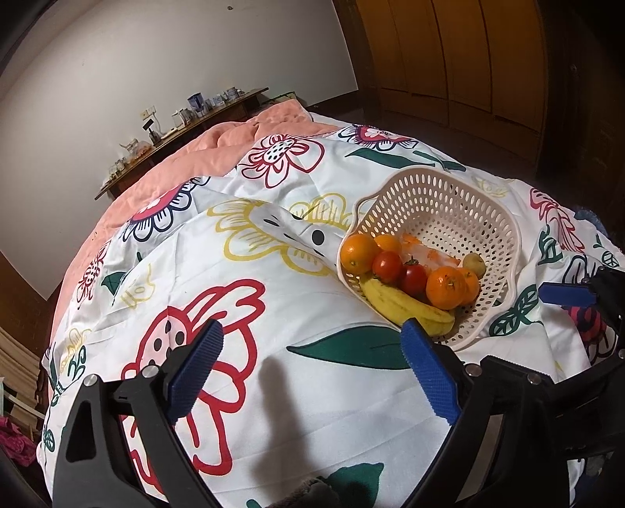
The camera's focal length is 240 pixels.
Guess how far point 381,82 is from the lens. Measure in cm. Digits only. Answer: 173.8
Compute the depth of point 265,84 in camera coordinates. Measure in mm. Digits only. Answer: 2249
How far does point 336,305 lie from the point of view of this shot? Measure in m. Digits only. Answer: 0.160
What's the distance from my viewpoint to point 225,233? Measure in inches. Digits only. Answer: 9.5
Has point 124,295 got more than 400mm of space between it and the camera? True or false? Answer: False.
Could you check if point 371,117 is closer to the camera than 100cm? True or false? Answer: False.
